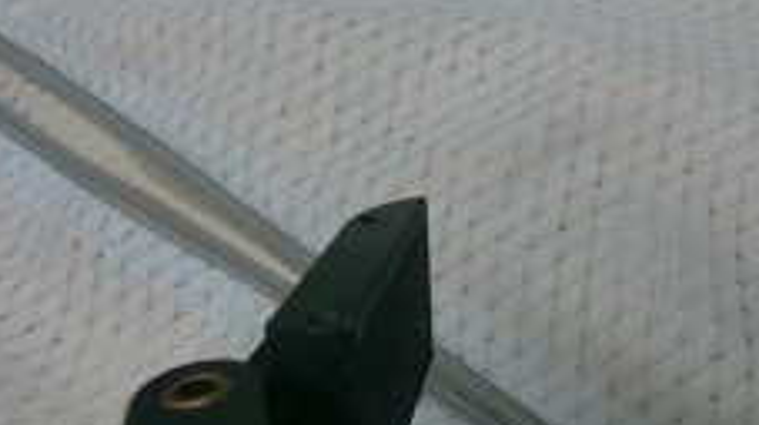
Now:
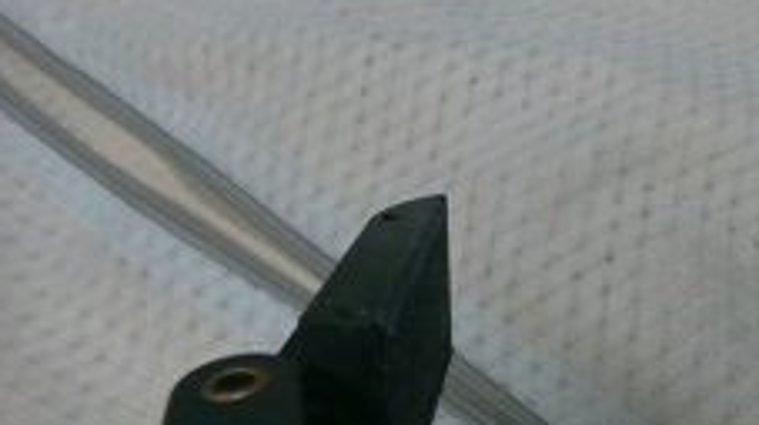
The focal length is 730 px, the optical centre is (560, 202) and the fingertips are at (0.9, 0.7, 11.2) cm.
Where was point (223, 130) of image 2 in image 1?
[178, 111]
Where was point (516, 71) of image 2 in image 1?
[470, 45]
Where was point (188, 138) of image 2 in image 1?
[142, 120]
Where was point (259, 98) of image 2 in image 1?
[212, 78]
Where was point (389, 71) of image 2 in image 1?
[343, 48]
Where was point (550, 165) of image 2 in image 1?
[503, 137]
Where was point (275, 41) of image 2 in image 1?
[229, 21]
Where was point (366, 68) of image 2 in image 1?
[319, 45]
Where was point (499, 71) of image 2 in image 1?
[453, 46]
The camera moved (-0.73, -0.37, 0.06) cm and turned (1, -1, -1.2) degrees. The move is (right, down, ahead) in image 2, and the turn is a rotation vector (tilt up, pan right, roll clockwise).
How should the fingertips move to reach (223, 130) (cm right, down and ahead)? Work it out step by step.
Same point in image 1: (178, 111)
Lens distortion: small, but there's too little parallax to triangulate reliably
Estimated depth ≈ 18.1 cm
Right of the camera = (x − centre x) × depth / focal length = (223 − 560) × 18.1 / 730 = -8.4 cm
Down from the camera = (y − centre y) × depth / focal length = (130 − 202) × 18.1 / 730 = -1.8 cm
From the fingertips = (right, down, depth) − fingertips = (-8.4, -1.8, 18.1) − (0.9, 0.7, 11.2) = (-9.3, -2.5, 6.9) cm
Would the fingertips close on that exact spot? no
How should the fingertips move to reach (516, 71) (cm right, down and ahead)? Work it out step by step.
Same point in image 1: (470, 45)
Lens distortion: small
Corrected for the turn = (470, 45) rotated by (-1, 1, 1.2) degrees = (486, 57)
Shift in x = 486 − 516 = -30 px
Pixels from centre = 486 − 560 = -74 px
Depth = (focal length × move right − pixels from centre × move ahead) / shift = (730 × (-0.73) − (-74) × 0.06) / (-30) = (-532.9 − (-4.44)) / (-30) = -528.46 / (-30) = 17.6 cm
Right of the camera = (x − centre x) × depth / focal length = (516 − 560) × 17.6 / 730 = -1.1 cm
Down from the camera = (y − centre y) × depth / focal length = (71 − 202) × 17.6 / 730 = -3.2 cm
From the fingertips = (right, down, depth) − fingertips = (-1.1, -3.2, 17.6) − (0.9, 0.7, 11.2) = (-2.0, -3.9, 6.4) cm
Would the fingertips close on that exact spot? no
